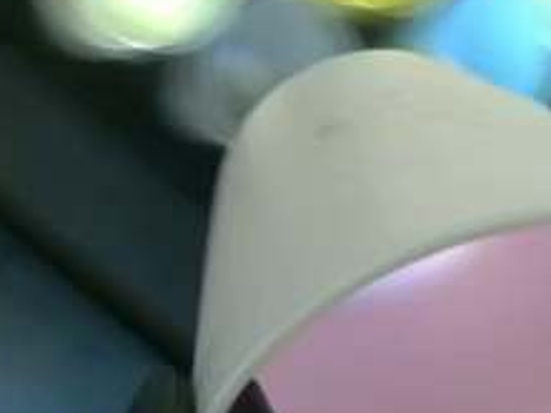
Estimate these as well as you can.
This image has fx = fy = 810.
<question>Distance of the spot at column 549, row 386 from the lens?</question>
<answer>Around 5.5 inches.</answer>
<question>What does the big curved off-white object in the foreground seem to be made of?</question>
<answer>Smooth plastic, by the look of it</answer>
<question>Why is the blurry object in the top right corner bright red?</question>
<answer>It isn't red; the blurry object in the top right corner is light blue.</answer>
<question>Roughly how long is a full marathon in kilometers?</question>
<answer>About 42 kilometers</answer>
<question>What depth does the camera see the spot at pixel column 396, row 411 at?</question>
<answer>5.6 inches, roughly.</answer>
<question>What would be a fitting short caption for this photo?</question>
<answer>Close-up of a curved object with blurry colors behind</answer>
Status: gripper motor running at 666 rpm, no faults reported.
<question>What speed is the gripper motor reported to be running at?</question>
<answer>666 rpm</answer>
